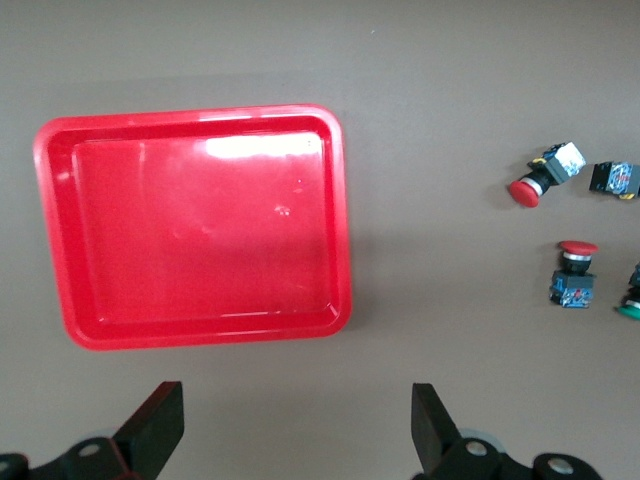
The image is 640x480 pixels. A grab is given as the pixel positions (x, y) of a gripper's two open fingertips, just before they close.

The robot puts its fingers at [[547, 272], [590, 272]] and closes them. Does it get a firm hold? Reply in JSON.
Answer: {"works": true}

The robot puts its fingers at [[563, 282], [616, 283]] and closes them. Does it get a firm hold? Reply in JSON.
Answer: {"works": false, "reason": "finger_hits_object"}

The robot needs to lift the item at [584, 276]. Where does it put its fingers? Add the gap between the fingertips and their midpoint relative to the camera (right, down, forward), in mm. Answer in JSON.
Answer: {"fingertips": [[544, 270], [594, 267]], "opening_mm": 64, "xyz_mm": [304, 31, 474]}

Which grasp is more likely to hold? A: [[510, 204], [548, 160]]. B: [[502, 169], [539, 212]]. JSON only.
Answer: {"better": "B", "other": "finger_hits_object"}

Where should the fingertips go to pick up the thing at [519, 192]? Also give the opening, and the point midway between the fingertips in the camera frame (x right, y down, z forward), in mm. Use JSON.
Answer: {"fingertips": [[525, 154], [554, 192]], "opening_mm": 58, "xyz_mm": [256, -83, 454]}

